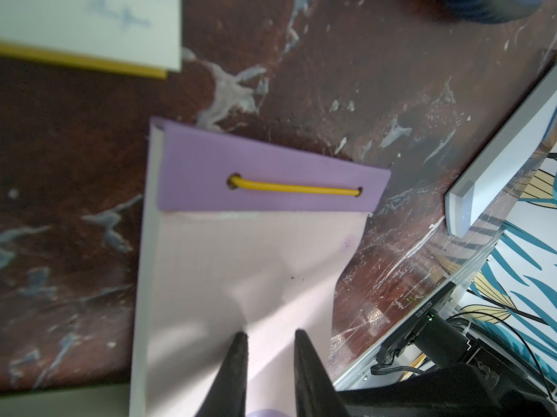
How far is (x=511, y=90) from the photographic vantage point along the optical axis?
185 millimetres

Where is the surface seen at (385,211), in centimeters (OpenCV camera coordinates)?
(7.2, 0.2, 16.0)

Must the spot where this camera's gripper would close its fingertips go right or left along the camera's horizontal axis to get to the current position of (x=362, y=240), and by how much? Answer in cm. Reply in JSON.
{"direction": "right", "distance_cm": 6.1}

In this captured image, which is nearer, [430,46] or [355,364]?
[430,46]

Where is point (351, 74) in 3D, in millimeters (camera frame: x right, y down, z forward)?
(27, -47, 89)

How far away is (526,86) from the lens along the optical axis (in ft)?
0.650

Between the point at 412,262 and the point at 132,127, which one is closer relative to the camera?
the point at 132,127

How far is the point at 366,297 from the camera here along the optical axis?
224 millimetres

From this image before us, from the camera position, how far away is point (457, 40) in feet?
0.383

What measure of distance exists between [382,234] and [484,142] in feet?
0.411

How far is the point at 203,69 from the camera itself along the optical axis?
2.38 inches

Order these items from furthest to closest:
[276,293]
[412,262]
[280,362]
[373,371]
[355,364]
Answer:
[373,371] > [355,364] > [412,262] > [280,362] > [276,293]

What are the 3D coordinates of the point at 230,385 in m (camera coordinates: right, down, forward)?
(-0.014, 0.047, 0.066)

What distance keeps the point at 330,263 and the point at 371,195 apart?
0.115 feet

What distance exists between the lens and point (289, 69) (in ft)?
0.243

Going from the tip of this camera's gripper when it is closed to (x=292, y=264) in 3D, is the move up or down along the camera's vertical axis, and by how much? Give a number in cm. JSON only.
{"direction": "up", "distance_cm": 2.9}

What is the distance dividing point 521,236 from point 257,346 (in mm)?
687

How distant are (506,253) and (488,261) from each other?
0.045 m

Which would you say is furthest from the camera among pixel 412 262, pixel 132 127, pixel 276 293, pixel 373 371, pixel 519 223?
pixel 519 223

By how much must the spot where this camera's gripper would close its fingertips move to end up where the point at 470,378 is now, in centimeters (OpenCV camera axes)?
(9.3, 2.4, 1.7)

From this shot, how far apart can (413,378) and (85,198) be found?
0.152 meters

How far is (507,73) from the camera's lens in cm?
16.6

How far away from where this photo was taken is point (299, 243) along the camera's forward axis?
0.092m

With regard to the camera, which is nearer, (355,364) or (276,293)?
(276,293)

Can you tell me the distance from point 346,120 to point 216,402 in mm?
101

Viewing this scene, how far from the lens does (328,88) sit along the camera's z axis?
0.283 feet

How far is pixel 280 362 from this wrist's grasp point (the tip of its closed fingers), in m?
0.037
